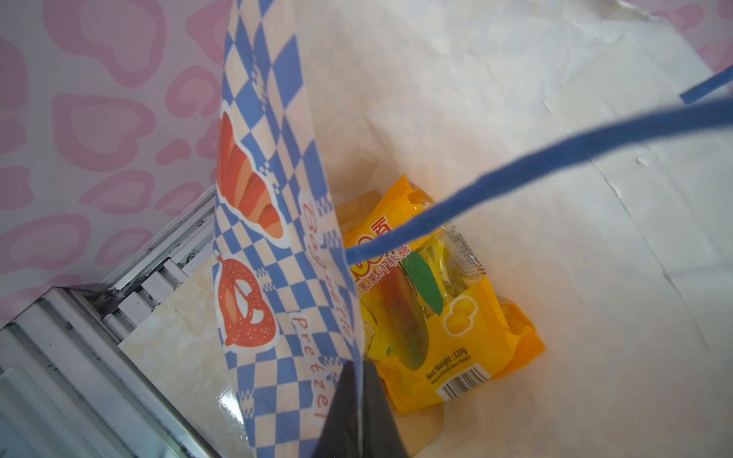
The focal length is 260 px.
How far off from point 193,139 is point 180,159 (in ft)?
0.089

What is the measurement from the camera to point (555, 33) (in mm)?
112

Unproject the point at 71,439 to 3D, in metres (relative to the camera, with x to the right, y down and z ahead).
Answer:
(-0.273, 0.188, 0.243)

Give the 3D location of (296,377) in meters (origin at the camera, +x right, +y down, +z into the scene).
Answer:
(-0.035, 0.079, 0.146)

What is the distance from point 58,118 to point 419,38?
260 millimetres

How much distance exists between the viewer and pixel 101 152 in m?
0.228

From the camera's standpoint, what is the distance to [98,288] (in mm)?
317

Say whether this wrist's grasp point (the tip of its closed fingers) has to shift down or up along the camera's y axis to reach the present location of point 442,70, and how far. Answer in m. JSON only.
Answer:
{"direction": "up", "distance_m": 0.130}

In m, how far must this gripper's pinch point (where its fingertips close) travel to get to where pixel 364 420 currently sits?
0.026

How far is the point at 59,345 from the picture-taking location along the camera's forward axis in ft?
0.860

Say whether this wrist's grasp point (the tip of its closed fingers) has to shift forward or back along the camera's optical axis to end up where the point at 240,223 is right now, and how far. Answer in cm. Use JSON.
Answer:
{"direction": "forward", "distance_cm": 5.1}

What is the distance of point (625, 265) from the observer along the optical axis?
16.7 centimetres

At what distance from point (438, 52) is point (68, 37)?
0.237 meters

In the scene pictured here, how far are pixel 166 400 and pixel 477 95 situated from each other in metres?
0.373

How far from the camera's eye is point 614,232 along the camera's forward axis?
0.516 ft

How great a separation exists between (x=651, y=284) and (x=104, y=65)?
405mm

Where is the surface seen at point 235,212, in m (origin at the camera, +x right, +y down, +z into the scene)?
(-0.069, -0.009, 0.143)

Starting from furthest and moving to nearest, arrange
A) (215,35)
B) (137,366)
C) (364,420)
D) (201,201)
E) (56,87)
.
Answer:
(201,201) → (137,366) → (215,35) → (56,87) → (364,420)

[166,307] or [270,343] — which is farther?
[166,307]

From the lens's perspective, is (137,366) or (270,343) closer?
(270,343)

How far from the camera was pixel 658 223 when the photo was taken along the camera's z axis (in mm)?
143

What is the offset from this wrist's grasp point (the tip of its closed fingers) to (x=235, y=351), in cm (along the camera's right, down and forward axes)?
(-8.4, 2.8, 8.3)

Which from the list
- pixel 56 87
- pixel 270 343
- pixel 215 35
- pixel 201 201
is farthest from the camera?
pixel 201 201

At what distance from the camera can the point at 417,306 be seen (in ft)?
0.712

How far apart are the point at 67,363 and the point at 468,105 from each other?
1.383 ft

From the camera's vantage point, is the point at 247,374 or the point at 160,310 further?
the point at 160,310

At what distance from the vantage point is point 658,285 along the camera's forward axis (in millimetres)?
160
